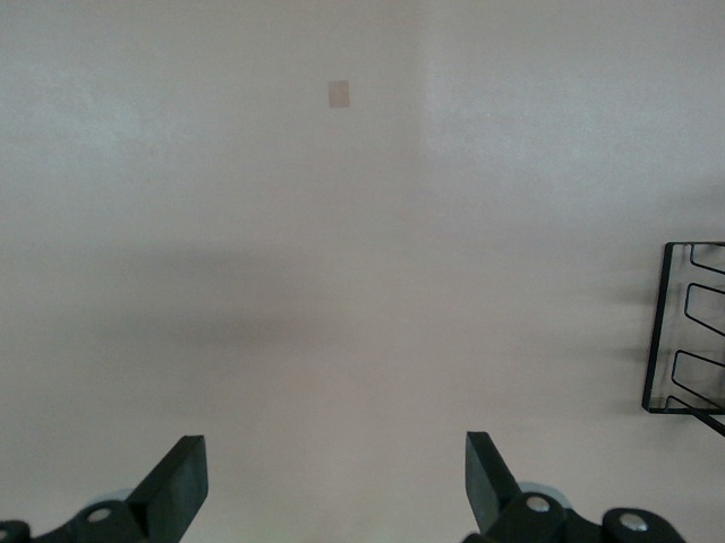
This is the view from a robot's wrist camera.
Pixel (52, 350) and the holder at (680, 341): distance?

A string stretched from pixel (52, 350) to the holder at (680, 341) would measure 822 mm.

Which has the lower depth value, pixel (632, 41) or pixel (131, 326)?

Looking at pixel (632, 41) and pixel (131, 326), what sits nearer the lens is pixel (632, 41).

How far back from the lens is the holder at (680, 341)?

Relative to the camera, the holder at (680, 341) sits at a depth of 561 mm.

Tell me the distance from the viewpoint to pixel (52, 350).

Judging by eye, pixel (52, 350) is 578 mm from the camera.

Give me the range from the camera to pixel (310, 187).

The distance between the camera and pixel (310, 187) comes out to 531 mm.

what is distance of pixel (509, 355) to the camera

In camera coordinates, pixel (509, 355) has a depth of 569 mm.

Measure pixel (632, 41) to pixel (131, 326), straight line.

Measured in 3D, the distance from pixel (632, 41) to pixel (131, 326) is 697 mm.

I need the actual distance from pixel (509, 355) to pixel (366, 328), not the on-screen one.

The distance separating pixel (509, 355) and pixel (366, 328) is roughly 189 mm.

